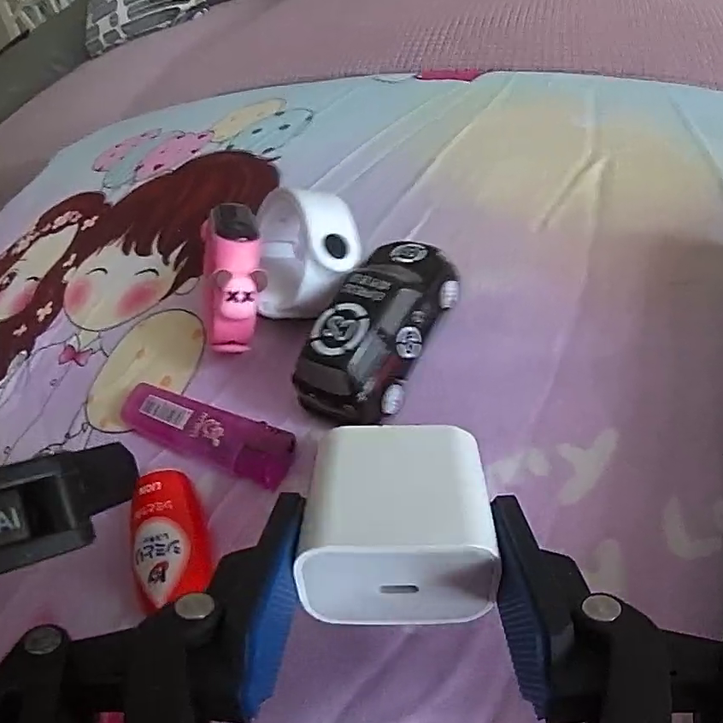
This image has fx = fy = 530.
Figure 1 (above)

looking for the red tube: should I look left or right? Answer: left
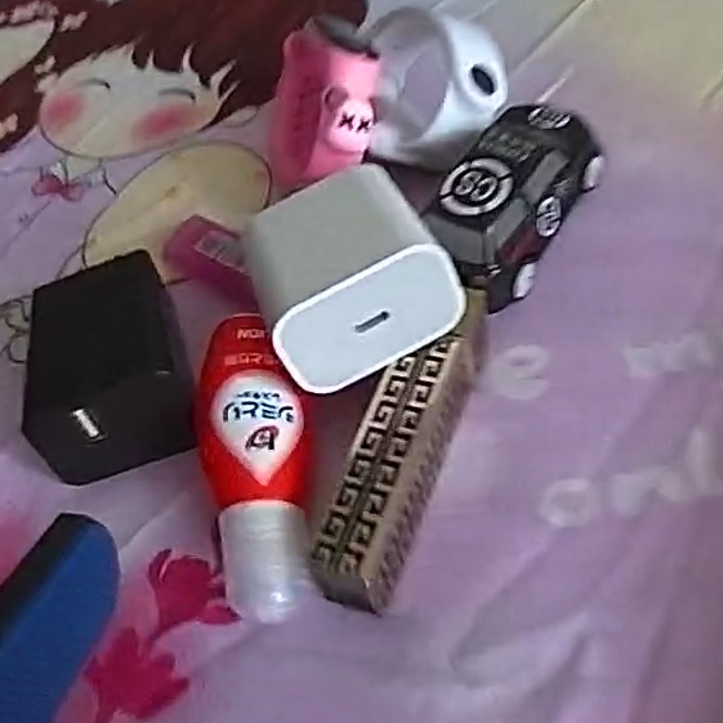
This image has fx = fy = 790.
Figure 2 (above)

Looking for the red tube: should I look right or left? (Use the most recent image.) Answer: left
